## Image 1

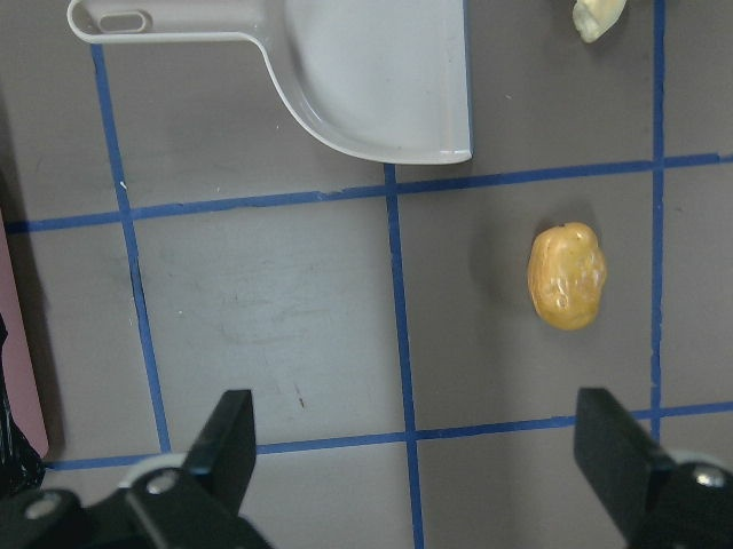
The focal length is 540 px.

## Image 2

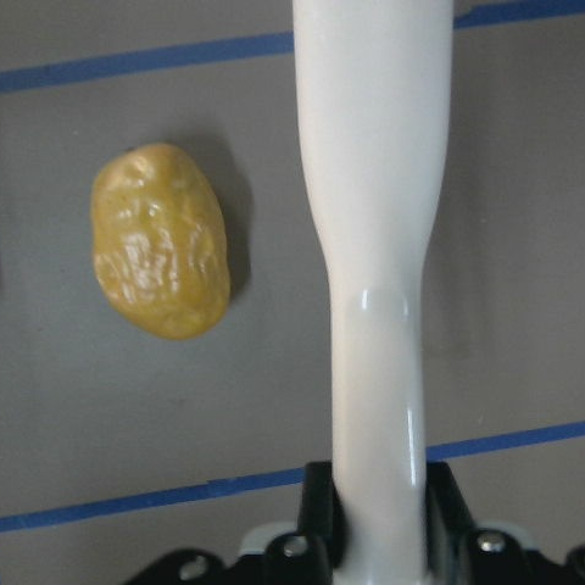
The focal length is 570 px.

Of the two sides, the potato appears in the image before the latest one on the right.
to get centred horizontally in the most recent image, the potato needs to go right.
